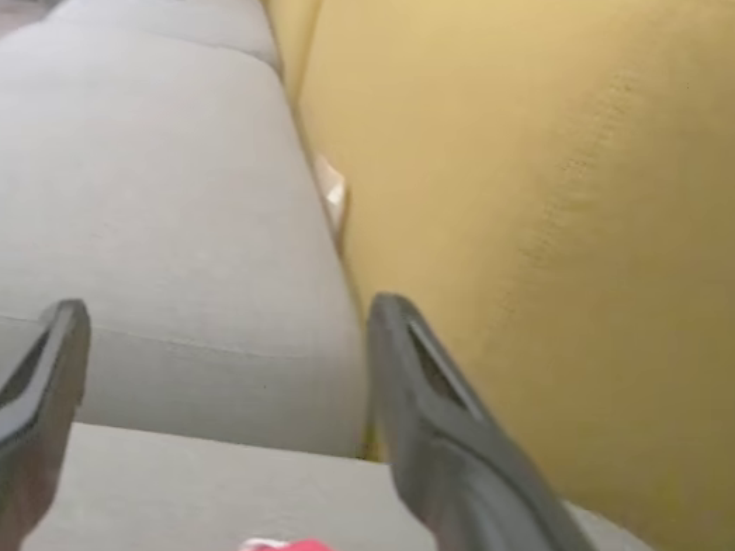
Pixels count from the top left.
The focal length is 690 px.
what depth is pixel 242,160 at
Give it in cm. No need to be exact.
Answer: About 84 cm.
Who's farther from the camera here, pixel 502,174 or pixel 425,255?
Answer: Pixel 425,255.
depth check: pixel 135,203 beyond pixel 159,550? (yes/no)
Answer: Yes.
